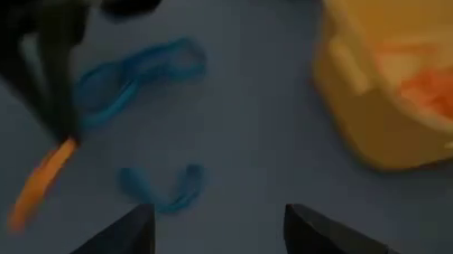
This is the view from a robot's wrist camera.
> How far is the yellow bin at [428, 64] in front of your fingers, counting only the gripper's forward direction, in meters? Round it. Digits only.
0.22
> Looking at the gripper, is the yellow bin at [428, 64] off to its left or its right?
right
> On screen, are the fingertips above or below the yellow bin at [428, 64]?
below
